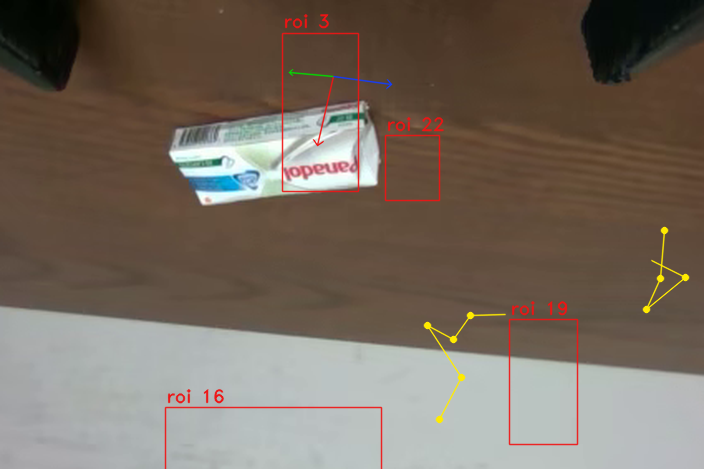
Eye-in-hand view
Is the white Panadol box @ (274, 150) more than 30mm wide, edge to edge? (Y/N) Y
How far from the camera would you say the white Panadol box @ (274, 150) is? 317mm, roughly.
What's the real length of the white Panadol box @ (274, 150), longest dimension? Looks like 125mm.
